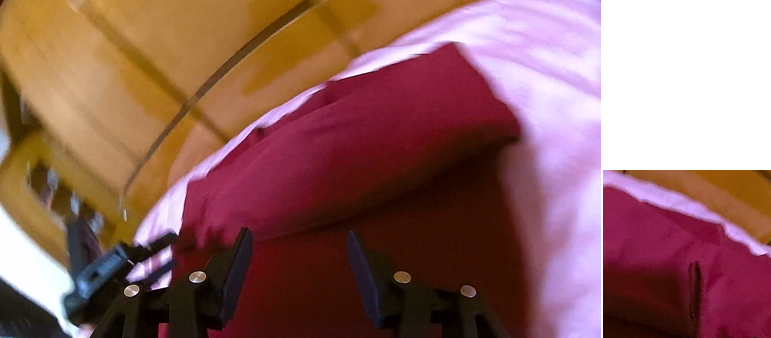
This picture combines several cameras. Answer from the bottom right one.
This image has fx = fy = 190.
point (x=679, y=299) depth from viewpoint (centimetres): 17
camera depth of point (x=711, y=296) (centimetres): 19
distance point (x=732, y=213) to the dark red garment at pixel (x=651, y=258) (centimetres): 31
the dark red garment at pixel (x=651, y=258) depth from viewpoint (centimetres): 18
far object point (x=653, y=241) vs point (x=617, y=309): point (x=653, y=241)
